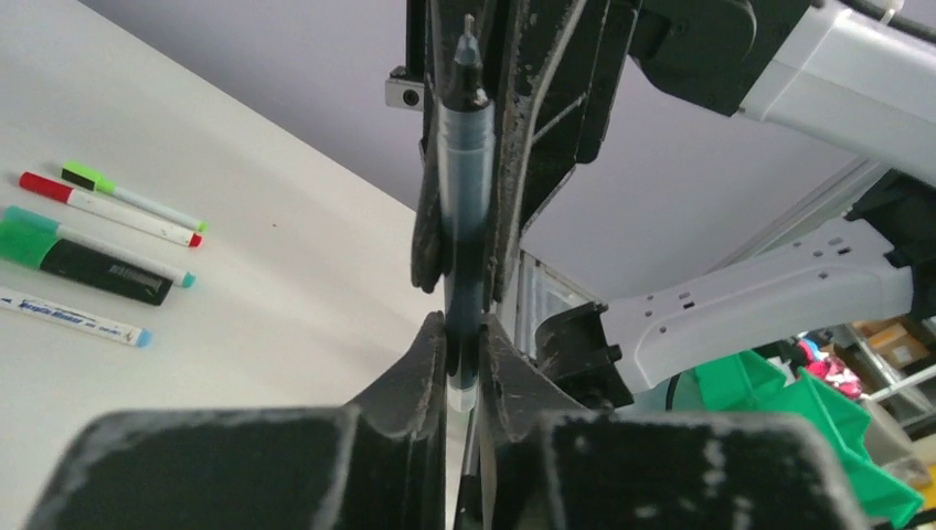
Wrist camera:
1. If the image were rotated by two quarter turns, would the teal cap at column 28, row 242 sit on the right or left?
right
2. Which way should the camera pan to bring the teal cap at column 28, row 242 to the middle of the frame: right or left?
left
